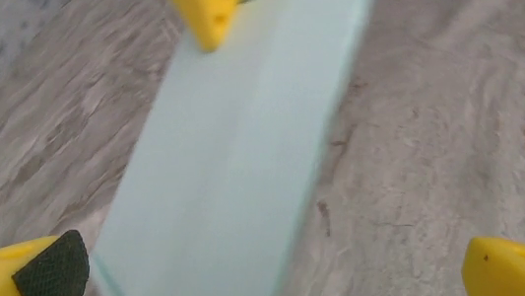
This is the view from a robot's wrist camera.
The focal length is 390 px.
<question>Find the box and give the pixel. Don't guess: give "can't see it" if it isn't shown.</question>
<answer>240,173</answer>
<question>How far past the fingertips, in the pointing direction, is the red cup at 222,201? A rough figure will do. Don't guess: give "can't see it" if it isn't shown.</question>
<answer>can't see it</answer>
